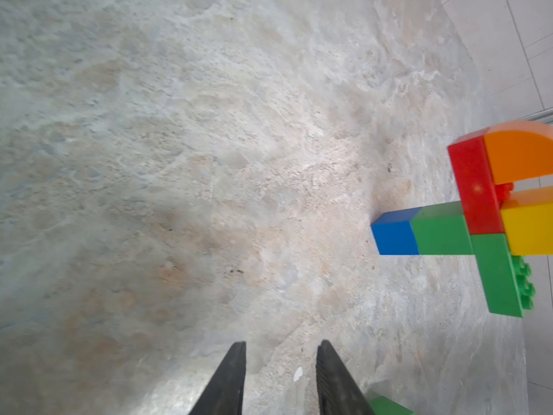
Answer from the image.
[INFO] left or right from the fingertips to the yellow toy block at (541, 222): right
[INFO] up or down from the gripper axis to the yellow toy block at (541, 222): up
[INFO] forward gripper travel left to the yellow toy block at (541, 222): 6.1 cm
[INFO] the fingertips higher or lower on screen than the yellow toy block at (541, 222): lower
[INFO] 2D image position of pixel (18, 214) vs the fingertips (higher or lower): higher
